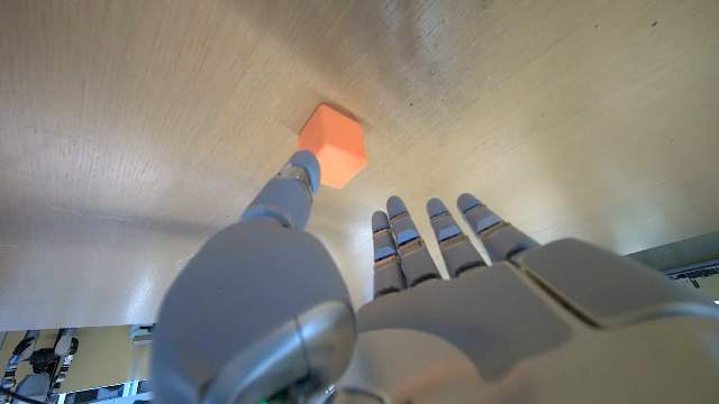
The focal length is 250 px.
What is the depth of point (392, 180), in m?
0.301
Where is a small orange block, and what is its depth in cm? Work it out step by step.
Position in the image: (330, 135)
Endpoints: (308, 121), (357, 171)
Apparent span = sqrt((357 - 308)**2 + (171 - 121)**2) = 70 px
Actual span ~ 5.3 cm
Distance from the camera = focal length * actual span / apparent span = 250 * 5.3 / 70 = 18.9 cm
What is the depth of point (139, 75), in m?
0.163
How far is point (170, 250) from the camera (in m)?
0.389
